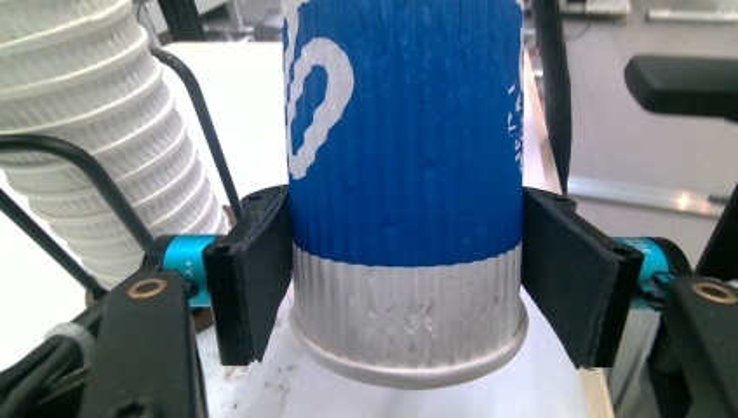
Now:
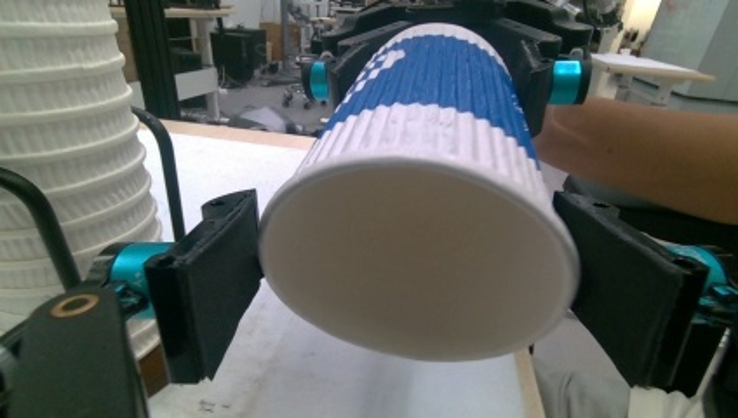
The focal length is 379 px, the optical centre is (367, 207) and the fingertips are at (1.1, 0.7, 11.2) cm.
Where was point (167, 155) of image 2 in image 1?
[196, 95]
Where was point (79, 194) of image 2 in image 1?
[123, 150]
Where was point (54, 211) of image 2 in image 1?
[106, 170]
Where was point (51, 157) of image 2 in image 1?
[89, 119]
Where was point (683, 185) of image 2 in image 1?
out of view
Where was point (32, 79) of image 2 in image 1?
[48, 42]
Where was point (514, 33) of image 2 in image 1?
out of view
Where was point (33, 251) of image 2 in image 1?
[99, 207]
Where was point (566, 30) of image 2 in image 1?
out of view
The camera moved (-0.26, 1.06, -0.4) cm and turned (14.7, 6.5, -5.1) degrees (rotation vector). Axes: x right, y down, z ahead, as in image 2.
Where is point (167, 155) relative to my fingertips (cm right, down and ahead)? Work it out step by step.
Match in image 1: (196, 95)
Lens distortion: small
Corrected for the turn = (196, 95) rotated by (-14.7, -6.5, 5.1) degrees = (158, 175)
Shift in y = 175 - 155 = 20 px
Pixels from centre = 175 - 207 = -32 px
Depth = (focal length × move down - pixels from centre × move ahead) / shift = (379 × 1.06 - (-32) × (-0.4)) / 20 = (401.74 - 12.8) / 20 = 388.94 / 20 = 19.4 cm
Right of the camera = (x - centre x) × depth / focal length = (167 - 367) × 19.4 / 379 = -10.2 cm
Down from the camera = (y - centre y) × depth / focal length = (155 - 207) × 19.4 / 379 = -2.7 cm
From the fingertips = (right, down, depth) - fingertips = (-10.2, -2.7, 19.4) - (1.1, 0.7, 11.2) = (-11.3, -3.4, 8.2) cm
Would the fingertips close on that exact spot? no
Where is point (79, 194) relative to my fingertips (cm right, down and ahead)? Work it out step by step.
Match in image 1: (123, 150)
Lens distortion: small
Corrected for the turn = (123, 150) rotated by (-14.7, -6.5, 5.1) degrees = (63, 222)
Shift in y = 222 - 194 = 28 px
Pixels from centre = 222 - 207 = 15 px
Depth = (focal length × move down - pixels from centre × move ahead) / shift = (379 × 1.06 - 15 × (-0.4)) / 28 = (401.74 - (-6)) / 28 = 407.74 / 28 = 14.6 cm
Right of the camera ≈ -11.3 cm
Down from the camera ≈ -0.5 cm
From the fingertips = (right, down, depth) - fingertips = (-11.3, -0.5, 14.6) - (1.1, 0.7, 11.2) = (-12.4, -1.2, 3.4) cm
Would the fingertips close on that exact spot? no
